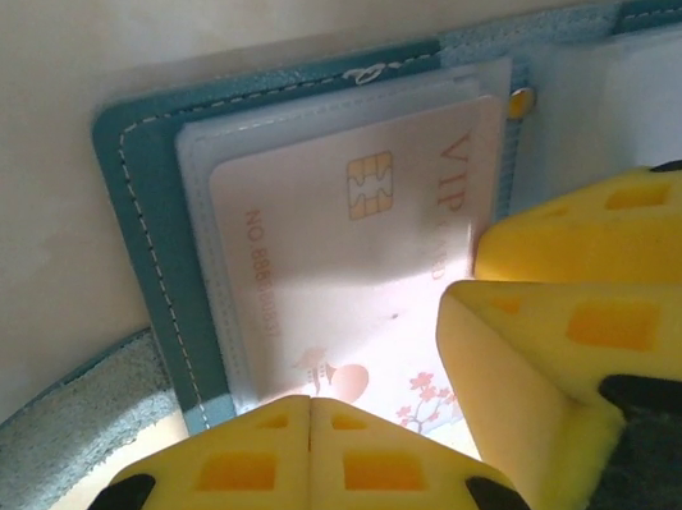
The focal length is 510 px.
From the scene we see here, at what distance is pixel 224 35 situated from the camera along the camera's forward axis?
2.84 inches

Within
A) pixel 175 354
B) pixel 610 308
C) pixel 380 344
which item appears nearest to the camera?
pixel 610 308

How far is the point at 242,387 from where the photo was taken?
0.099m

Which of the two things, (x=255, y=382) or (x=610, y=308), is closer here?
(x=610, y=308)

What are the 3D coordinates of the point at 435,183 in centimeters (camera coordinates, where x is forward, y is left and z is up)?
(9.6, -1.8, 1.4)

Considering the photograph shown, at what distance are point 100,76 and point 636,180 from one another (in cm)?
9.6

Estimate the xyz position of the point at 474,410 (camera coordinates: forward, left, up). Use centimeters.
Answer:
(8.5, -2.2, -2.6)

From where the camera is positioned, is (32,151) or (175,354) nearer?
(32,151)

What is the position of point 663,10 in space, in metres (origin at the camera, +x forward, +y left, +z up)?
(0.110, -0.069, 0.052)

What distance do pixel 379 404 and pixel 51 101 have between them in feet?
0.305

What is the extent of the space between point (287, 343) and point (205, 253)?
27 millimetres

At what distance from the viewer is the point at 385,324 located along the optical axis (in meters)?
0.109

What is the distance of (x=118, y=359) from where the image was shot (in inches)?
3.50

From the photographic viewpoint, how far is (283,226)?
0.282 feet

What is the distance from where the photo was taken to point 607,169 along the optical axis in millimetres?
104

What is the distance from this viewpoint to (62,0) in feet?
0.199

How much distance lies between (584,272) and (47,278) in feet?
0.306

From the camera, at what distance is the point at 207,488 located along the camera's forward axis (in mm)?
68

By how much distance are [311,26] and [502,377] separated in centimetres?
6.0

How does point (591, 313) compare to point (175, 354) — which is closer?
point (591, 313)

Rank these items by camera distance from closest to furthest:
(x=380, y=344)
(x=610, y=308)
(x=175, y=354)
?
(x=610, y=308)
(x=175, y=354)
(x=380, y=344)

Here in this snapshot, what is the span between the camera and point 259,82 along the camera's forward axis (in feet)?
0.250

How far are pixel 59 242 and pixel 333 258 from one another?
0.152 ft
